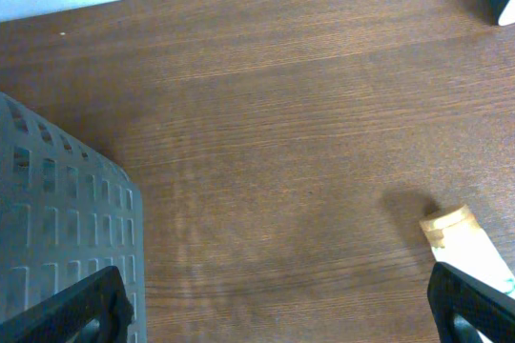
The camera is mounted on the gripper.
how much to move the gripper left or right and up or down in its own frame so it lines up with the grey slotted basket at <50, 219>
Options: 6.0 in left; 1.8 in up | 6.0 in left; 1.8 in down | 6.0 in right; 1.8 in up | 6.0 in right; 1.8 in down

6.0 in left; 1.8 in down

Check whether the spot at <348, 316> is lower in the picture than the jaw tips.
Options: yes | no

yes

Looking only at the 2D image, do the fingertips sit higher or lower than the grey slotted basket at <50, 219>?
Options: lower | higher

lower

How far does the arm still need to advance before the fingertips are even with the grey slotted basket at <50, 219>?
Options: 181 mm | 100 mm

100 mm

